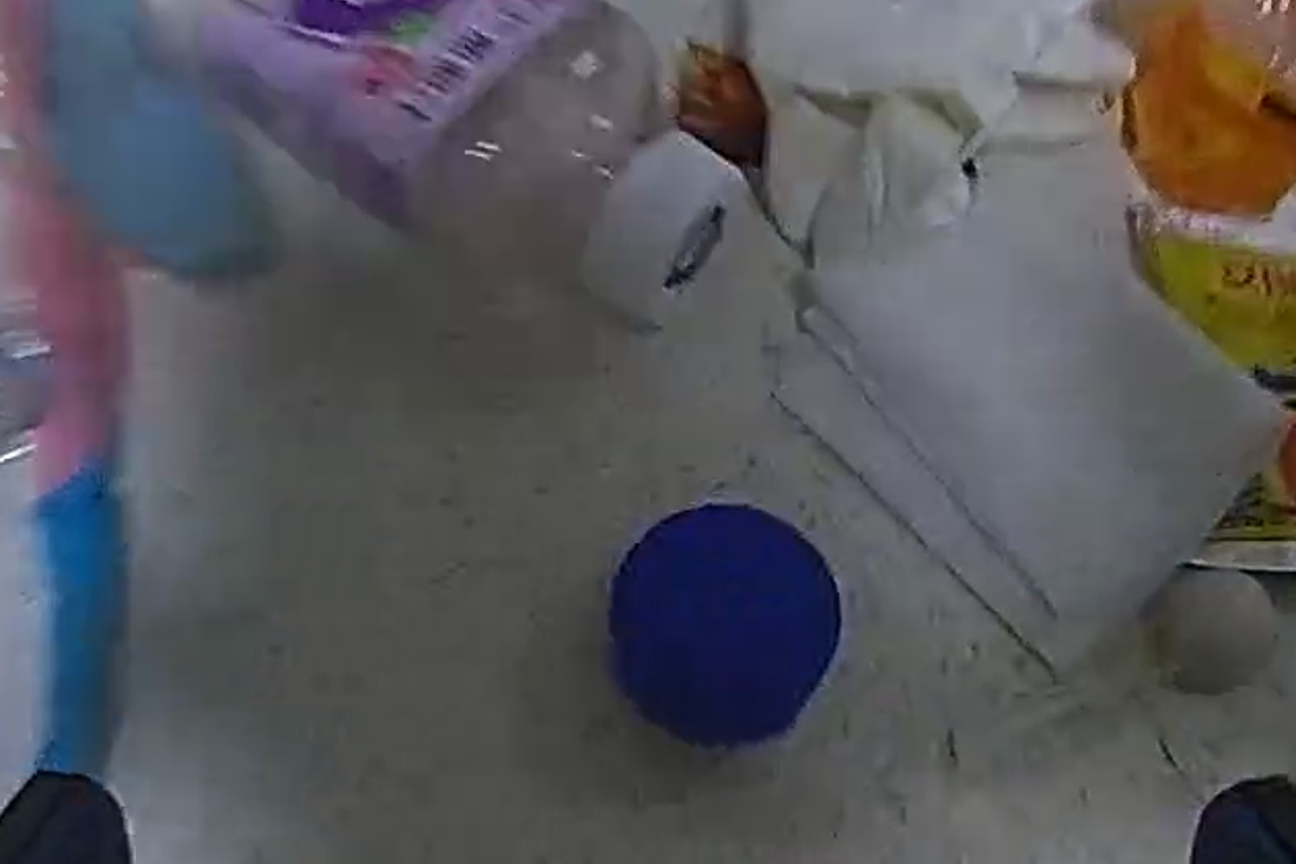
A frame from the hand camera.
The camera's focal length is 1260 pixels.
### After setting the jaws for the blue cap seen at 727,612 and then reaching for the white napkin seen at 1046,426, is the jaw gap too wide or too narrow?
too narrow

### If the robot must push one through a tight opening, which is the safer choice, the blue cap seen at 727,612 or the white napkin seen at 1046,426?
the blue cap

